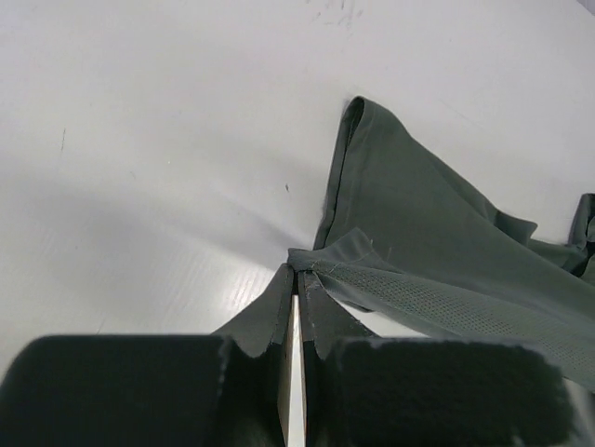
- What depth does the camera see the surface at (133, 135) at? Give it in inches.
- 11.6in or so.
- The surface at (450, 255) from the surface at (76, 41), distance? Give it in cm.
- That's roughly 37.7cm.
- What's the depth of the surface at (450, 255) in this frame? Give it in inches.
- Estimated at 14.0in.
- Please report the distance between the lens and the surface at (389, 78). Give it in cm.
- It's about 37.8cm away.
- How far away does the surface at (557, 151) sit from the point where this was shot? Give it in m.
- The camera is 0.446m from the surface at (557, 151).
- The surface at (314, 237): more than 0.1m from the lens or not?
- yep
